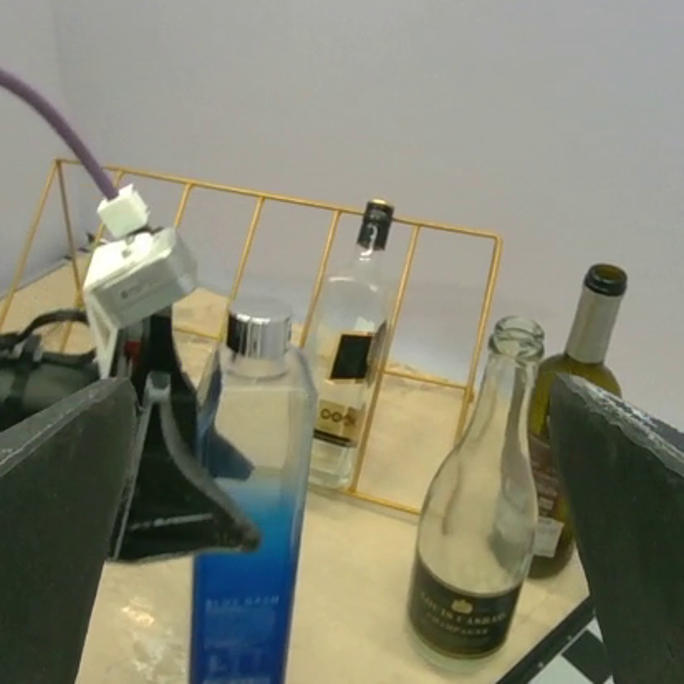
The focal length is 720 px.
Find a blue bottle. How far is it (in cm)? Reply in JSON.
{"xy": [260, 393], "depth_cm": 36.8}
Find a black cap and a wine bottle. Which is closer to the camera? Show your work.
Black cap: pixel (376, 219), depth ≈ 70.6 cm
Wine bottle: pixel (474, 542), depth ≈ 47.5 cm
Comparison: 47.5 < 70.6
Closer to the camera: wine bottle
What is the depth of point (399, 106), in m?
0.77
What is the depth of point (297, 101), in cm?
83.3
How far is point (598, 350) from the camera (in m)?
0.51
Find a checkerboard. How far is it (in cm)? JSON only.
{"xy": [577, 648], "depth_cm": 55.0}
